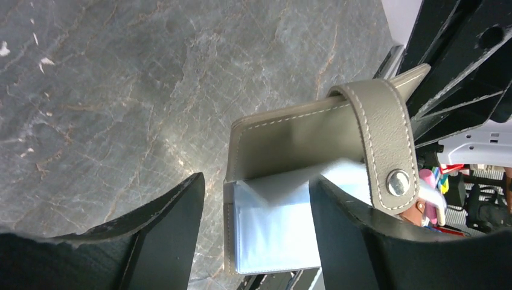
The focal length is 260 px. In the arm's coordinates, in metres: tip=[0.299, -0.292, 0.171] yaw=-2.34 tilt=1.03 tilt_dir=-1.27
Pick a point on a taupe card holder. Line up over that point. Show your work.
Taupe card holder: pixel (351, 126)
Where the gripper would land: (256, 178)
Error right in the picture ≈ 0.020 m
Error up in the picture ≈ 0.029 m
Picture right, in the arm's axes = (cos(yaw), sin(yaw)) = (cos(-2.34), sin(-2.34)) = (-0.696, -0.718)
Picture up, in the arm's axes = (-sin(yaw), cos(yaw)) = (0.718, -0.696)
Move = error right × picture right + error up × picture up = 0.020 × (-0.696, -0.718) + 0.029 × (0.718, -0.696) = (0.007, -0.035) m
Goal = tip + move = (0.299, -0.292) + (0.007, -0.035) = (0.306, -0.327) m
Length of the move = √(0.007² + (-0.035)²) = 0.036 m
Lined up before moving (within 0.02 m)? 0.036 ≥ 0.02, so no
